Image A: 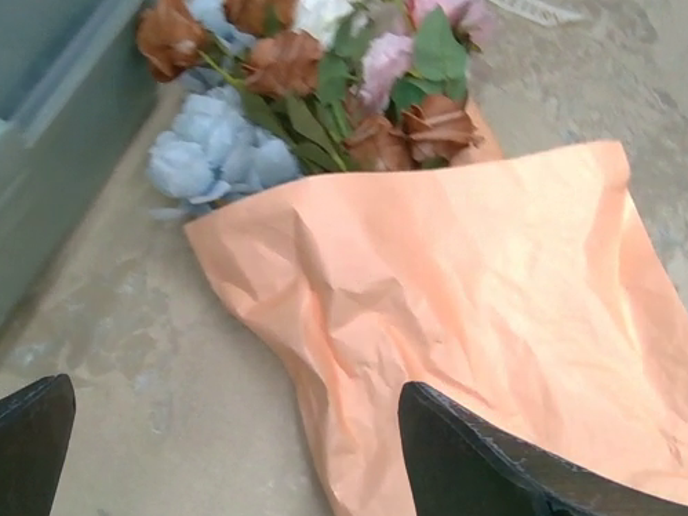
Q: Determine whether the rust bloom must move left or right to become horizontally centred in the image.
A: right
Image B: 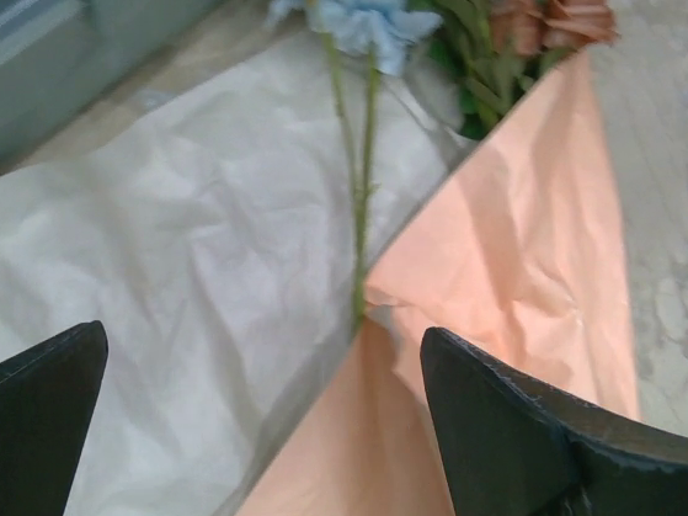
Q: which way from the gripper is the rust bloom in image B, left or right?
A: right
